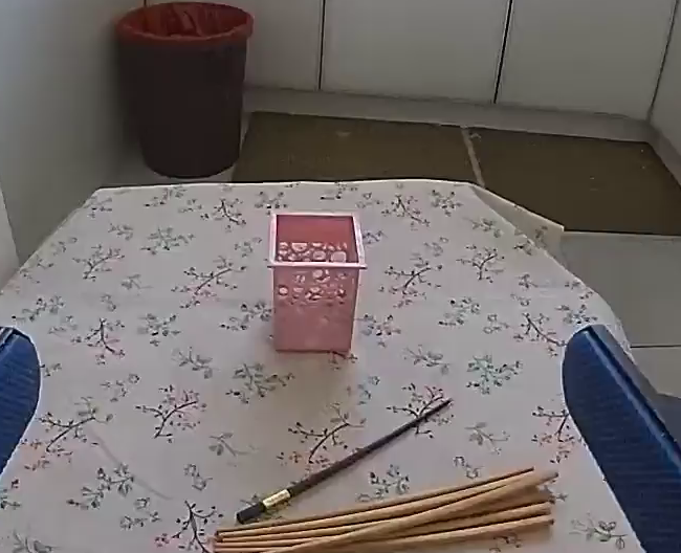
**Question:** Report the point-to-point distance between the spot at pixel column 432, row 348 and the spot at pixel column 352, row 91. Give it in meters. Just the number.
**Answer:** 0.963

**Question:** Depth to the spot at pixel column 612, row 327, please. Give it in meters. Just the number.
**Answer:** 0.612

**Question:** Let me know the depth of the spot at pixel column 345, row 353. Give it in meters. Just the number.
**Answer:** 0.572

**Question:** How far are the spot at pixel column 180, row 50 and the spot at pixel column 527, row 184 from each other? Give it in meters. Just the number.
**Answer:** 0.749

**Question:** camera to the spot at pixel column 432, row 348 distance pls
Give it in meters. Just the number.
**Answer:** 0.582

**Question:** Compare the depth of the spot at pixel column 180, row 50 and the spot at pixel column 352, row 91; which is closer to the camera?
**Answer:** spot at pixel column 180, row 50

